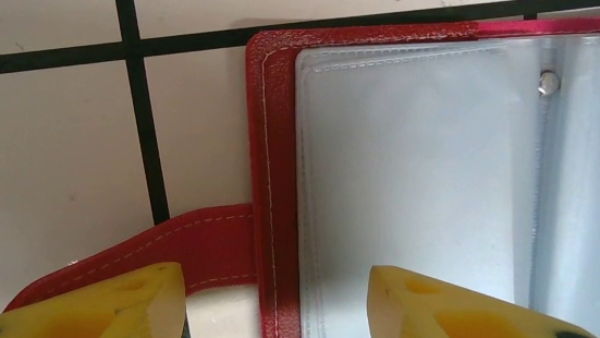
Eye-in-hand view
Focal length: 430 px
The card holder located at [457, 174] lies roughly 2 inches from the fingertips.
